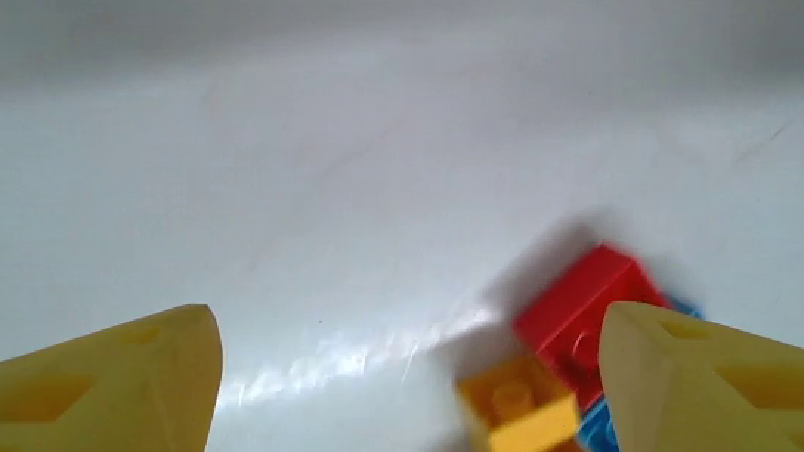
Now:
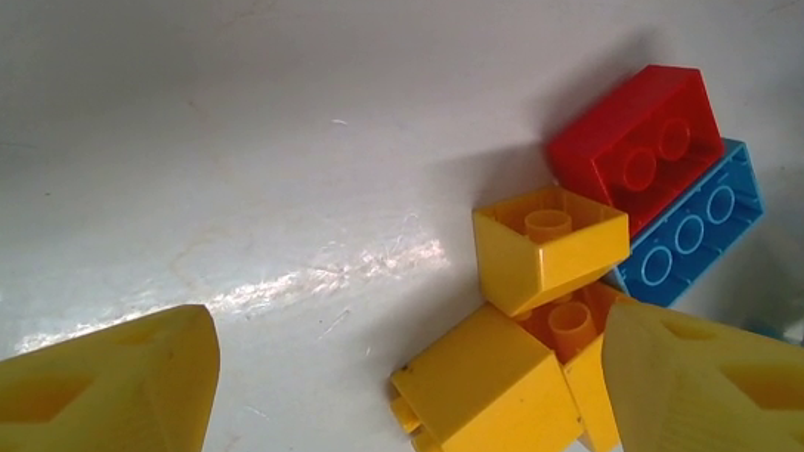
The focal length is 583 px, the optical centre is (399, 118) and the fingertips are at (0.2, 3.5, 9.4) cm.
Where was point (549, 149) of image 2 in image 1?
[518, 324]
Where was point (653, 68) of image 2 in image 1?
[604, 247]
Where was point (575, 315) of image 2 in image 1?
out of view
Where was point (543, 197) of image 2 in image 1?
[516, 366]
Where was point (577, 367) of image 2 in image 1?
out of view
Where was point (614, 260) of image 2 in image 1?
[562, 439]
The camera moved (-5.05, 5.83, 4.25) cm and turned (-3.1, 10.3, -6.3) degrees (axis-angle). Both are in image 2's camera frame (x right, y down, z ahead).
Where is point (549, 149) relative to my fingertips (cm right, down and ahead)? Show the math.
In image 1: (518, 324)
Lens distortion: small
With the camera's turn undone = (518, 324) rotated by (3.1, -10.3, 6.3) degrees = (390, 292)
Shift in x = 390 - 549 = -159 px
Pixels from centre = 390 - 399 = -9 px
Depth = (focal length · move right - pixels from centre · move ahead) / shift = (583 · (-5.05) - (-9) · 4.25) / (-159) = (-2944.15 - (-38.25)) / (-159) = -2905.9 / (-159) = 18.3 cm
Right of the camera = (x - centre x) · depth / focal length = (549 - 399) · 18.3 / 583 = 4.7 cm
Down from the camera = (y - centre y) · depth / focal length = (149 - 118) · 18.3 / 583 = 1.0 cm
Offset = (right, down, depth) - fingertips = (4.7, 1.0, 18.3) - (0.2, 3.5, 9.4) = (4.5, -2.5, 8.9) cm
Between the fingers? no
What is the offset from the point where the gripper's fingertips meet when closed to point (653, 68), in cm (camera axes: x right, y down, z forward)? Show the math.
In image 1: (604, 247)
Lens distortion: small
With the camera's turn undone = (604, 247) rotated by (3.1, -10.3, 6.3) degrees = (478, 224)
Shift in x = 478 - 653 = -175 px
Pixels from centre = 478 - 399 = 79 px
Depth = (focal length · move right - pixels from centre · move ahead) / shift = (583 · (-5.05) - 79 · 4.25) / (-175) = (-2944.15 - 335.75) / (-175) = -3279.9 / (-175) = 18.7 cm
Right of the camera = (x - centre x) · depth / focal length = (653 - 399) · 18.7 / 583 = 8.1 cm
Down from the camera = (y - centre y) · depth / focal length = (68 - 118) · 18.7 / 583 = -1.6 cm
Offset = (right, down, depth) - fingertips = (8.1, -1.6, 18.7) - (0.2, 3.5, 9.4) = (7.9, -5.1, 9.3) cm
Between the fingers? no
